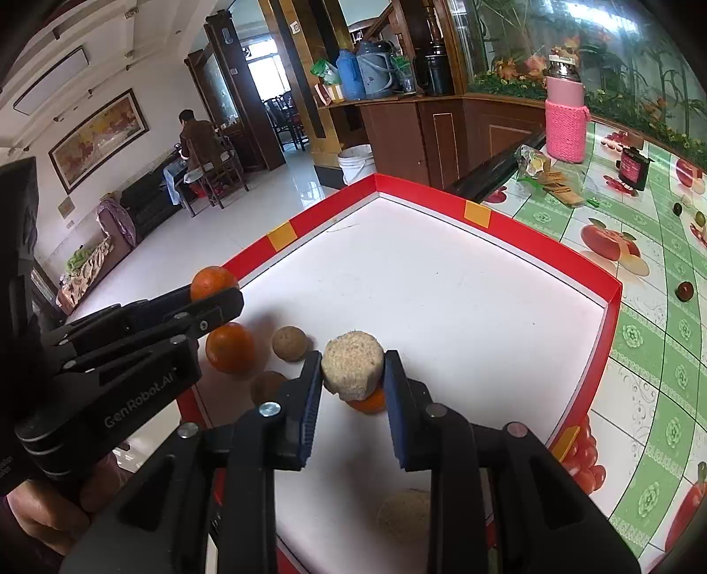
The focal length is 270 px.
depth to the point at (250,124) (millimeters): 2791
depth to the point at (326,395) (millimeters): 149
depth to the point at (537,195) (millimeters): 257
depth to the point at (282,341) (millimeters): 162
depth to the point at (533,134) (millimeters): 408
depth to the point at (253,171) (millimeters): 3478
